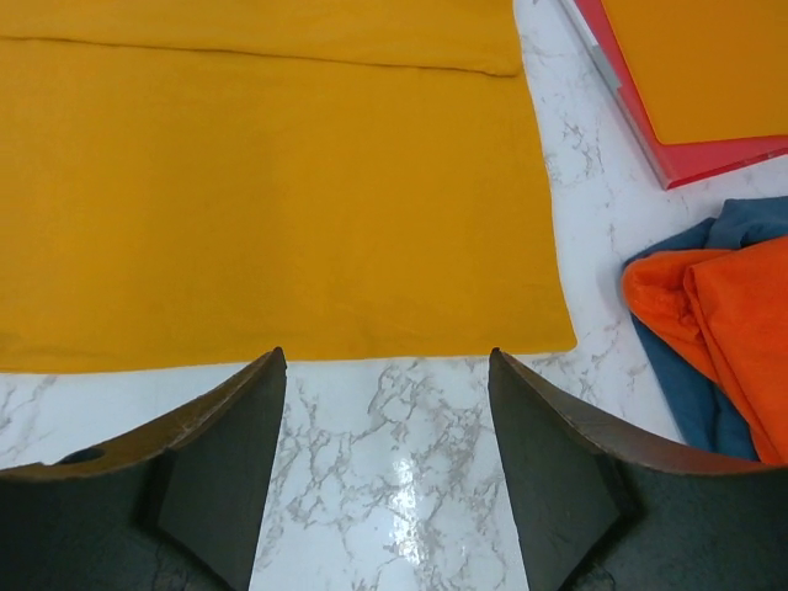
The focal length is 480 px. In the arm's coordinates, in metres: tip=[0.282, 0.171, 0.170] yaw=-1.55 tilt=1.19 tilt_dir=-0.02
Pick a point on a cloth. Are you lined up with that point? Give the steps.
Cloth: at (239, 179)
Where the gripper would land if lowered straight down: (362, 409)
Offset right in the picture ≈ -0.087 m
Offset up in the picture ≈ 0.152 m
Picture right, in the arm's axes = (cos(yaw), sin(yaw)) = (cos(-1.55), sin(-1.55)) = (0.021, -1.000)
Picture up, in the arm's axes = (-sin(yaw), cos(yaw)) = (1.000, 0.021)
Move = offset right × picture right + offset up × picture up = -0.087 × (0.021, -1.000) + 0.152 × (1.000, 0.021) = (0.150, 0.090) m
New position = tip + move = (0.282, 0.171) + (0.150, 0.090) = (0.432, 0.261) m
Length of the move = √(0.150² + 0.090²) = 0.175 m
Lined up (within 0.02 m)? 0.175 ≥ 0.02, so no
